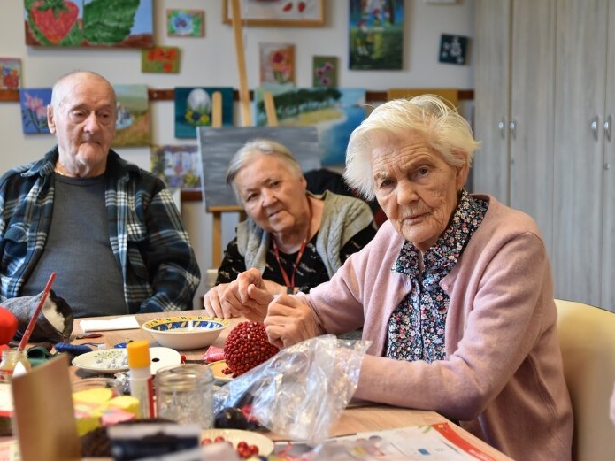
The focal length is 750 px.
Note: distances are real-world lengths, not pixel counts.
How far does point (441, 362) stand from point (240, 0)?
362 centimetres

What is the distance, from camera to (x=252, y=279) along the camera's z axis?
5.93 feet

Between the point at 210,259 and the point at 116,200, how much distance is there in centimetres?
197

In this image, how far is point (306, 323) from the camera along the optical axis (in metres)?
1.56

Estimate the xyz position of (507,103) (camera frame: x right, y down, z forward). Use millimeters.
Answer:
(1181, -752, 4426)

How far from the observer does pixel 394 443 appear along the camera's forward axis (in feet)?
3.56

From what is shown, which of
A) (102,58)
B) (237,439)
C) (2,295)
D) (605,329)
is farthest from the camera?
(102,58)

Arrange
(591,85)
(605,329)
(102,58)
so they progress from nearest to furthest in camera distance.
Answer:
1. (605,329)
2. (591,85)
3. (102,58)

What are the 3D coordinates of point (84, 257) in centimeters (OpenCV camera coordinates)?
(-78, 9, 259)

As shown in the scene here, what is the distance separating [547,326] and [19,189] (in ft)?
6.26

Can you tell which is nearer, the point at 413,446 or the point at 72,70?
the point at 413,446

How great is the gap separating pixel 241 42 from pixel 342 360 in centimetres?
344

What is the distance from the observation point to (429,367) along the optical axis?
1.27 metres

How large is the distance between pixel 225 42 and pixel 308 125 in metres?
0.71

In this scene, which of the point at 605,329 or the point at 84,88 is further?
the point at 84,88

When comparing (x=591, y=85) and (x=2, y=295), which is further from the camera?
(x=591, y=85)

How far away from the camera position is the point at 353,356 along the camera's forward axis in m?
1.20

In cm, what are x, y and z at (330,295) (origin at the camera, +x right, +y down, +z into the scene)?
(5, 15, 176)

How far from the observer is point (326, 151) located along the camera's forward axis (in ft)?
15.4

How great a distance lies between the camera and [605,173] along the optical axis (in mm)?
3619

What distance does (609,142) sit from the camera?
358 centimetres

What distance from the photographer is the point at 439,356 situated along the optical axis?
1526mm

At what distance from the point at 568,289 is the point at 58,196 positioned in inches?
105
